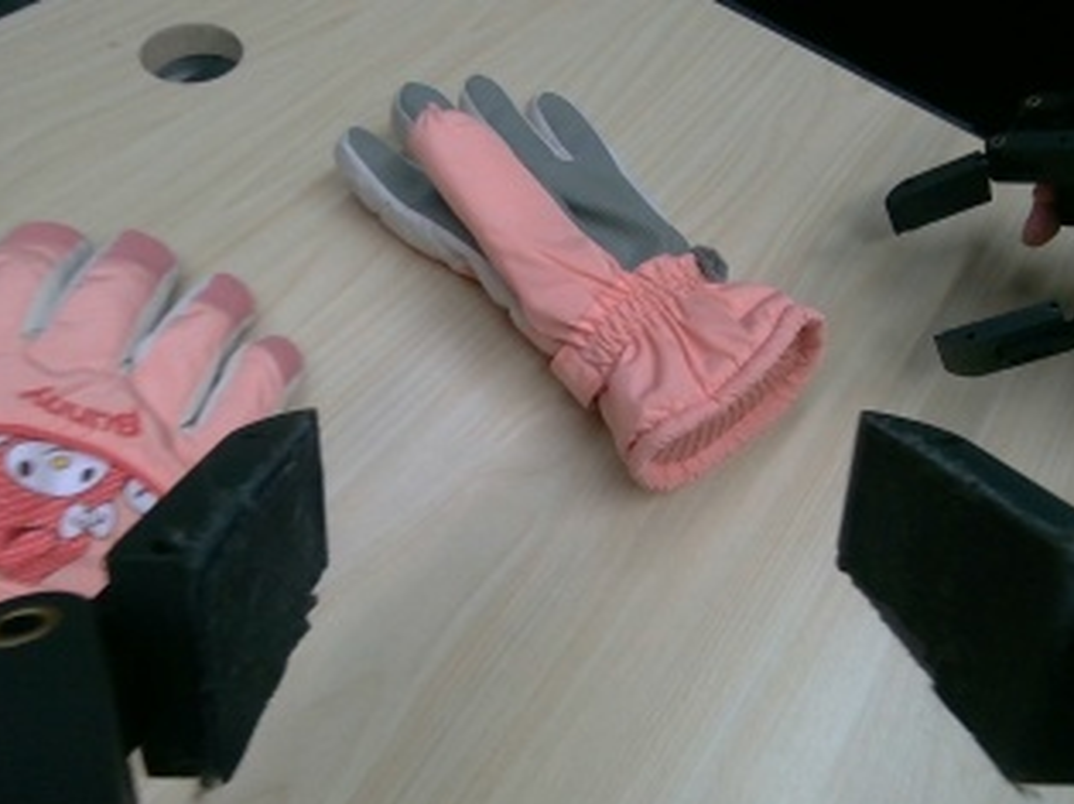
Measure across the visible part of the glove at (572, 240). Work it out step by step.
Actual span ≈ 21.4 cm
Endpoints: (416, 82), (762, 433)
Apparent span = √((762 − 416)² + (433 − 82)²) = 493 px
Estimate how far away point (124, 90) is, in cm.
35.5
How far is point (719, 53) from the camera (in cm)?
42.2
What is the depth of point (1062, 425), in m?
0.313
